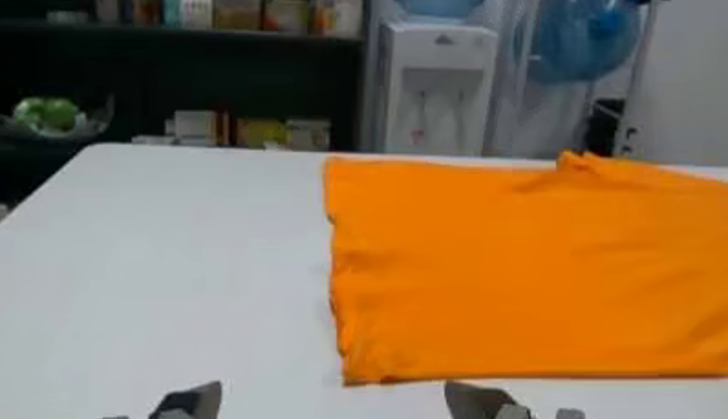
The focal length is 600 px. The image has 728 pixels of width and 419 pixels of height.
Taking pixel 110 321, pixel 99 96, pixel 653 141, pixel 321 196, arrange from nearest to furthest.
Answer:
pixel 110 321 → pixel 321 196 → pixel 99 96 → pixel 653 141

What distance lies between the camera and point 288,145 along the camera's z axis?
6.501ft

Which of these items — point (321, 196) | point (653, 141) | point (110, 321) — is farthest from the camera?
point (653, 141)

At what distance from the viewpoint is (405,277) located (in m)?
0.488

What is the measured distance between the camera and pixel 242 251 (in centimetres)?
51.3

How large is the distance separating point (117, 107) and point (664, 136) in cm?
193.4

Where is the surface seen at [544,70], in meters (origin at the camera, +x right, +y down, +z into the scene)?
(0.526, -0.406, 1.856)

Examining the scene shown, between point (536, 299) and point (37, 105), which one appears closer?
point (536, 299)

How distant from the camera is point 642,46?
1783mm

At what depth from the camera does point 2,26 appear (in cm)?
169.5

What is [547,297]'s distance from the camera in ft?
1.563

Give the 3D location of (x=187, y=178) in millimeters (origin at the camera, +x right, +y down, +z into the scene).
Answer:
(-202, -35, 675)

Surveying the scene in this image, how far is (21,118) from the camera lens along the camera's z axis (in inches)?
69.21

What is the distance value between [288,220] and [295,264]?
3.81 inches

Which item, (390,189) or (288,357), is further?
(390,189)

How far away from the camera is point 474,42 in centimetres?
171.8

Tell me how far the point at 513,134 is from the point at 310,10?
0.835 meters

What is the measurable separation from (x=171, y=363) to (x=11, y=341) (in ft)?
0.355

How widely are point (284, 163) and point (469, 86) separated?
1135 mm

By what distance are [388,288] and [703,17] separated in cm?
210.5

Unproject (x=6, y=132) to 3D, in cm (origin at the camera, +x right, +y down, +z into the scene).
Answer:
(-111.9, -24.2, 180.2)

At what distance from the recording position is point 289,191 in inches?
25.98

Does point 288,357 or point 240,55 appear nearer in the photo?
point 288,357
